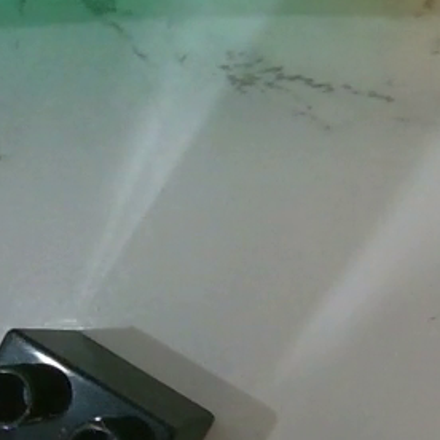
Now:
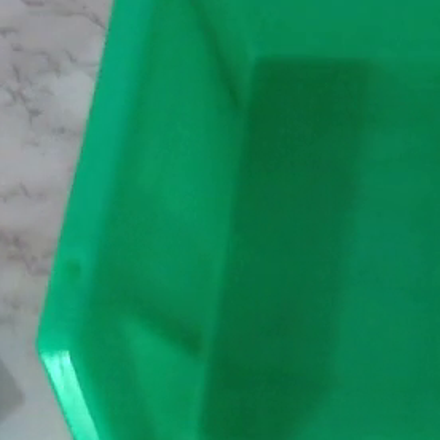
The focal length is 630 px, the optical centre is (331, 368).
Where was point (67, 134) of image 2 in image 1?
out of view
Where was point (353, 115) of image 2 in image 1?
out of view
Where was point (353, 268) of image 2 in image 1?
out of view
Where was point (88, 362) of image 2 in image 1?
out of view
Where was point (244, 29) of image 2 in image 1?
out of view
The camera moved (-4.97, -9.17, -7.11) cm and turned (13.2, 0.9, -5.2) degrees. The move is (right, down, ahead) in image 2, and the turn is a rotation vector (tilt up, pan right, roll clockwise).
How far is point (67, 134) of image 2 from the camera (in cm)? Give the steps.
Same point in image 1: out of view, so can't triangulate
Depth ≈ 23.4 cm
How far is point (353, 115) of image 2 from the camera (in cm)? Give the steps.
Same point in image 1: out of view, so can't triangulate
Depth ≈ 22.1 cm
